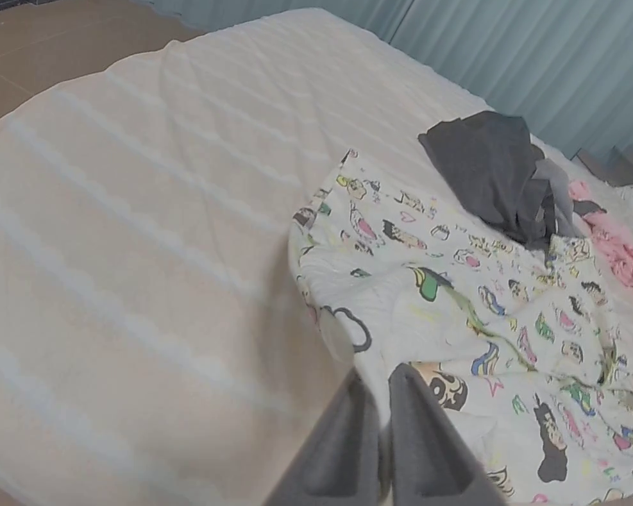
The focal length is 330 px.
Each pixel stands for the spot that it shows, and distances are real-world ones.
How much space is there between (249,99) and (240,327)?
368 millimetres

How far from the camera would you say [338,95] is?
608mm

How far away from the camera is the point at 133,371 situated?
0.211 meters

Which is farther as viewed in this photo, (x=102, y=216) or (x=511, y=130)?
(x=511, y=130)

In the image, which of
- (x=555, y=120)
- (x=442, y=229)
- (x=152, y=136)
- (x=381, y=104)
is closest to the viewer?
(x=152, y=136)

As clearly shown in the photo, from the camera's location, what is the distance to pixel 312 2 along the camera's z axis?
1.322 meters

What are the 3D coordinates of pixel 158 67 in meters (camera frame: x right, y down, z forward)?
(-0.251, -0.267, 0.441)

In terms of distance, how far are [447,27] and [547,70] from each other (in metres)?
0.572

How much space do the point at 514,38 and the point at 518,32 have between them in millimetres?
35

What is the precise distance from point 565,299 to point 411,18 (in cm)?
143.2

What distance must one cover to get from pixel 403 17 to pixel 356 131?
1178 millimetres

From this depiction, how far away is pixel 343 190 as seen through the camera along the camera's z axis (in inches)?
15.57

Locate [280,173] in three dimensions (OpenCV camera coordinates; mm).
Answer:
(-45, -94, 397)

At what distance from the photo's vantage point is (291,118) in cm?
48.4

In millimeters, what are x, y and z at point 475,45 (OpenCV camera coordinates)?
(733, -980, 1256)

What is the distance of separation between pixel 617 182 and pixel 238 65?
1.884 meters

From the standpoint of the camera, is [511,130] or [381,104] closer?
[511,130]

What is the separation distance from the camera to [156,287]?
254 mm

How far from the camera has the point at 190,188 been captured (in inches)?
13.01

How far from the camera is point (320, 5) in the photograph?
1.322 meters

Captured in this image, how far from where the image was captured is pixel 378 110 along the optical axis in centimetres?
63.9

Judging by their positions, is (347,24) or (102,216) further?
(347,24)

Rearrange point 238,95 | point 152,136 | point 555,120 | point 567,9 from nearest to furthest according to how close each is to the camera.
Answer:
1. point 152,136
2. point 238,95
3. point 567,9
4. point 555,120
